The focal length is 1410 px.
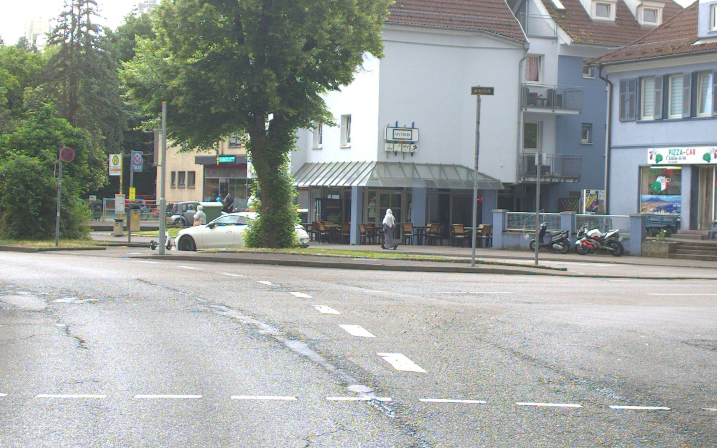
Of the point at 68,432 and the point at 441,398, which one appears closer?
the point at 68,432

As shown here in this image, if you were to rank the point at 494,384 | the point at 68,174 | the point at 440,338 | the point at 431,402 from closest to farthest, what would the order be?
1. the point at 431,402
2. the point at 494,384
3. the point at 440,338
4. the point at 68,174

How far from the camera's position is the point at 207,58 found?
116 ft

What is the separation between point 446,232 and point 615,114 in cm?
978

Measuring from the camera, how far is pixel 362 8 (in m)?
33.7

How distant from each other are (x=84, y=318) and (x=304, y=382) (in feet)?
20.7

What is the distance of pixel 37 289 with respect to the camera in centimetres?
2194

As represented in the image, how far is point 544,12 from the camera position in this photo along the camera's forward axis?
62306mm

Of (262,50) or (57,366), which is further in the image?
(262,50)

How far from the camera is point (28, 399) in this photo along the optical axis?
1029cm

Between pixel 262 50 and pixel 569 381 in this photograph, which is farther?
pixel 262 50

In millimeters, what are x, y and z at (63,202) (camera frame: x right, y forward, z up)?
(-9128, 43667, 665)

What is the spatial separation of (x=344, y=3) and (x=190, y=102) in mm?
6351

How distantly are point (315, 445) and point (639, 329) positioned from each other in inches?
403

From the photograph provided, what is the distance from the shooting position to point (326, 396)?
10.7m

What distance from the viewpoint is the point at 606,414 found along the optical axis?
403 inches

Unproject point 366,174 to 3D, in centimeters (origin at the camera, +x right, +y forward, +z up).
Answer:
(35, 5801, 200)

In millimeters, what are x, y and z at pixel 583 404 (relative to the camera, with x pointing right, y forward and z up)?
(1739, 10897, -1388)

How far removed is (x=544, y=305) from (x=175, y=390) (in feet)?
38.8

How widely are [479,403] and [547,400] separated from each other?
2.04 ft

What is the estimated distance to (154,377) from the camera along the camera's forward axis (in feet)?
38.1

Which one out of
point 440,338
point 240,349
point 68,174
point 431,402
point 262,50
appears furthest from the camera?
point 68,174

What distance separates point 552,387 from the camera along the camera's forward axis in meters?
11.8
